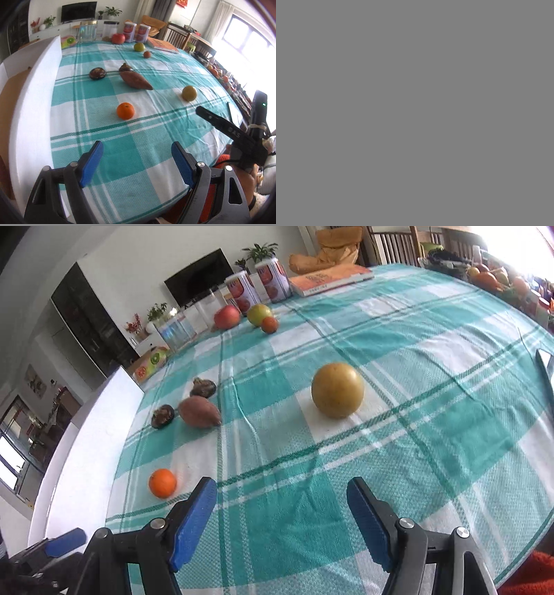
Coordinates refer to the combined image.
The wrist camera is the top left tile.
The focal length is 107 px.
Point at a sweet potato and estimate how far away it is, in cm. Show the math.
Location: (135, 80)
Edge pixels: (119, 73), (153, 88)
Apparent size = √((153 − 119)² + (88 − 73)²) = 37 px
True size ≈ 9.5 cm
Distance from the camera = focal length × true size ÷ apparent size = 107 × 9.5 ÷ 37 = 27.5 cm
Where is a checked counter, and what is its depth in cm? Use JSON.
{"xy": [107, 96], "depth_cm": 23.8}
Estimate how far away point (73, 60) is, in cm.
29.6
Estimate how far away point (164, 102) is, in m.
0.27
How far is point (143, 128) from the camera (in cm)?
21.2
